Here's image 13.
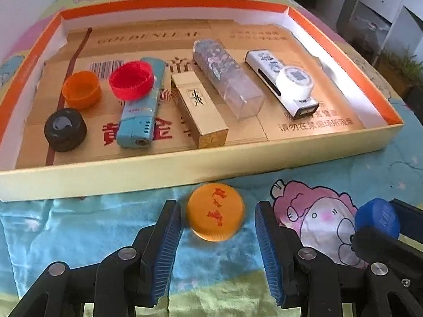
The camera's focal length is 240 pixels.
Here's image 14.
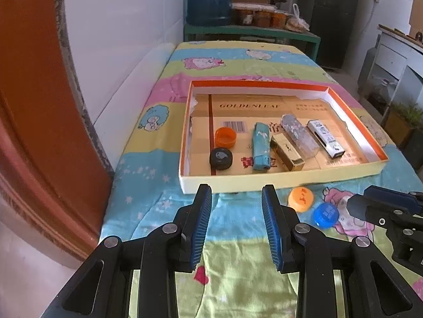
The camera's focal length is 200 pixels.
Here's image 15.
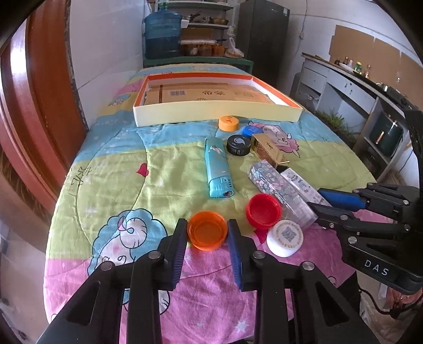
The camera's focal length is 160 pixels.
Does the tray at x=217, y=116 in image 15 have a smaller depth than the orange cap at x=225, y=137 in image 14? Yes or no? Yes
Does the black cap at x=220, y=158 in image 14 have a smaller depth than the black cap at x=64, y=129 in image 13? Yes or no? No
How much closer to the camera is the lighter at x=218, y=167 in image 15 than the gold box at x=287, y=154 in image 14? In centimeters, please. 9.5 centimetres
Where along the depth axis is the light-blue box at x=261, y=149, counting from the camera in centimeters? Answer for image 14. 26.6 centimetres
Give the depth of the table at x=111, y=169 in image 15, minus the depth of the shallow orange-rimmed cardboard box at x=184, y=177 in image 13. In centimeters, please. 3.1 centimetres
